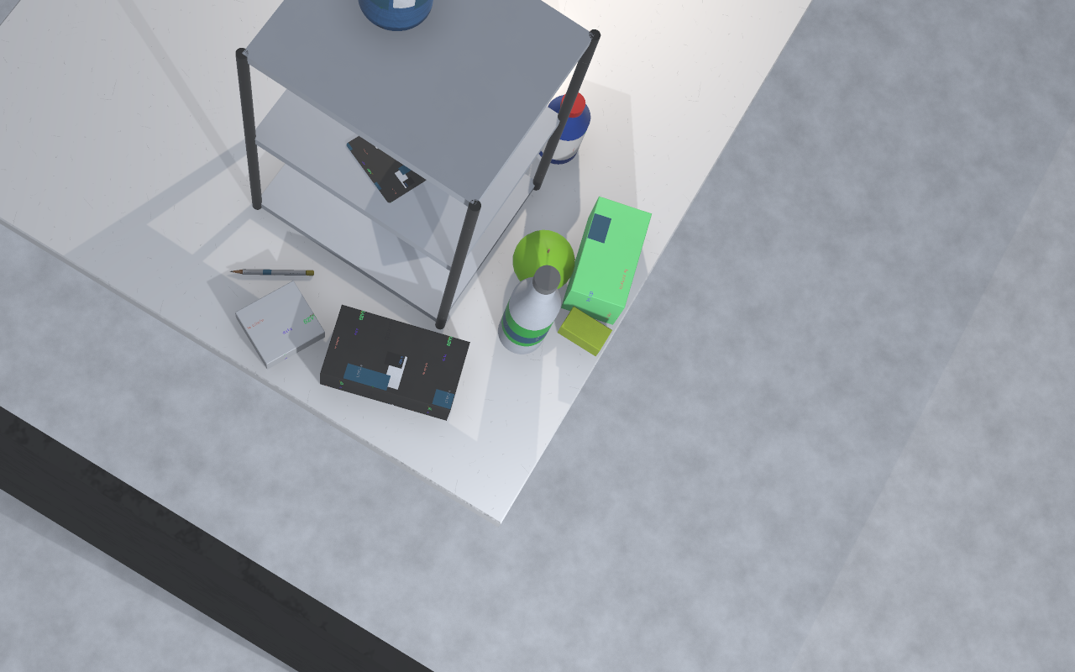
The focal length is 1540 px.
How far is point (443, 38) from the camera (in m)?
1.569
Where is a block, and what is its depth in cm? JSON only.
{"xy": [584, 331], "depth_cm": 194.0}
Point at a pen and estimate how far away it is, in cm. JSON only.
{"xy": [275, 272], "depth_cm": 193.0}
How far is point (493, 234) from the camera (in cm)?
197.4
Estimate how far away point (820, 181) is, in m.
2.917
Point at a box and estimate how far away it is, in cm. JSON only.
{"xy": [280, 324], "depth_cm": 189.3}
